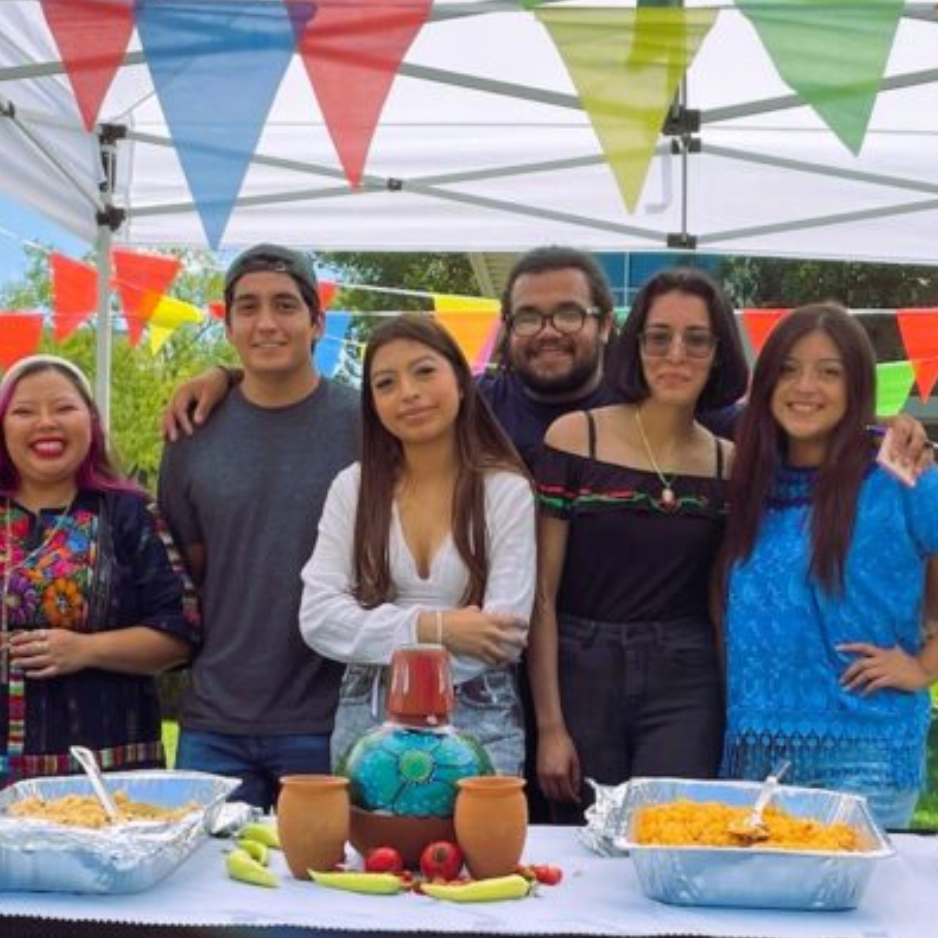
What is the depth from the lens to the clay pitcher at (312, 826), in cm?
206.8
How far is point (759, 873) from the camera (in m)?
1.96
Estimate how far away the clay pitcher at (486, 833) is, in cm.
204.1
